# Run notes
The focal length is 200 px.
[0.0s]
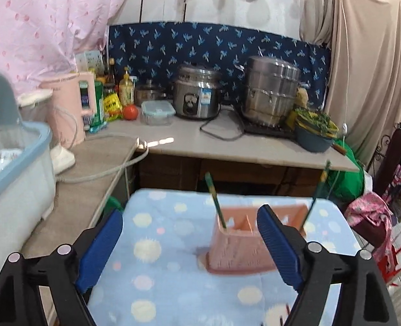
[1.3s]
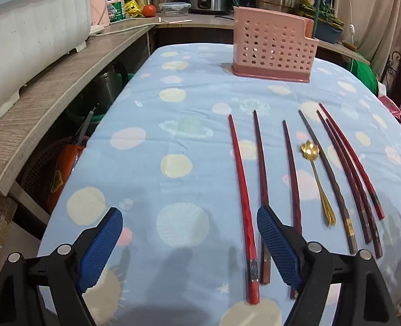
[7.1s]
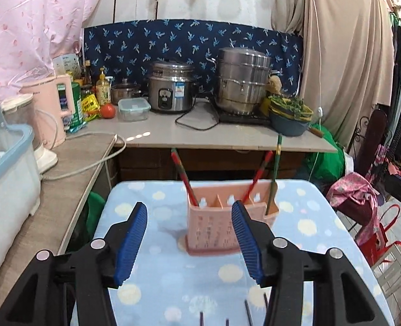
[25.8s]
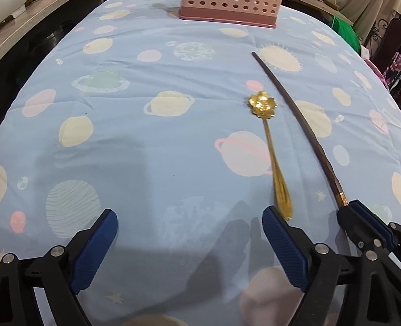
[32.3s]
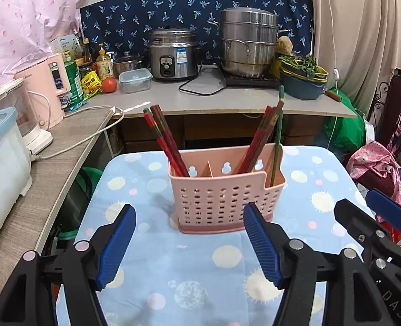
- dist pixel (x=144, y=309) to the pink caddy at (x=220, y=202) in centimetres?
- Around 21.5 centimeters
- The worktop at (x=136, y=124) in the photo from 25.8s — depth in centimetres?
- Around 15.7 centimeters
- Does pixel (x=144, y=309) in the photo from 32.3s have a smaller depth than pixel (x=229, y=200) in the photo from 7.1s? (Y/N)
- Y
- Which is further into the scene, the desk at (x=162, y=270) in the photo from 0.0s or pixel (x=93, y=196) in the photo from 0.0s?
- Pixel (x=93, y=196) in the photo from 0.0s
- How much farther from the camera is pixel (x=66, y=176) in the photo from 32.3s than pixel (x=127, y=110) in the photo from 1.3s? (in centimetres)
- 8.3 centimeters
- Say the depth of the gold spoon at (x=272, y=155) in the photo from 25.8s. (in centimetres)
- Around 15.6 centimeters
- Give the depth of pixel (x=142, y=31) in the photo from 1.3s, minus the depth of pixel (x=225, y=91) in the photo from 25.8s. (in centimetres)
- 27.5 centimeters
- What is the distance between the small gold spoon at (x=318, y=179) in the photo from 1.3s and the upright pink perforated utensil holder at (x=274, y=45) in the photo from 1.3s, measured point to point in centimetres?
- Around 27.5 centimeters
